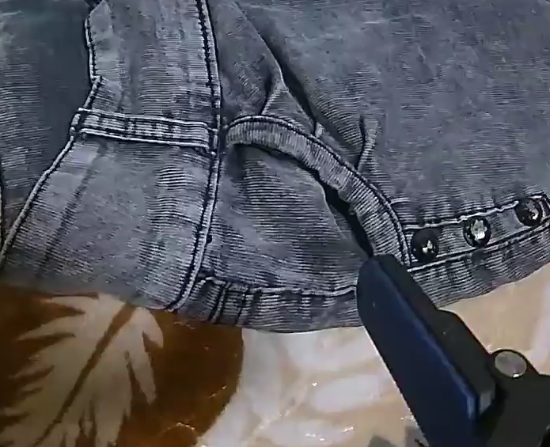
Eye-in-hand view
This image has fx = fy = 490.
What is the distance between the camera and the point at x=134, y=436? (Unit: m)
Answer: Roughly 0.184 m
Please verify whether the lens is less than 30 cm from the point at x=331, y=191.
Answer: Yes
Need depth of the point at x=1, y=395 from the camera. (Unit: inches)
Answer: Roughly 6.8 in
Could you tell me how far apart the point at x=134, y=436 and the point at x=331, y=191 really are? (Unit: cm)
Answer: Roughly 12.8 cm
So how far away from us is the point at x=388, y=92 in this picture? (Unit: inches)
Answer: Roughly 8.8 in
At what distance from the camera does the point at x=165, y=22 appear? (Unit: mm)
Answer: Roughly 214 mm
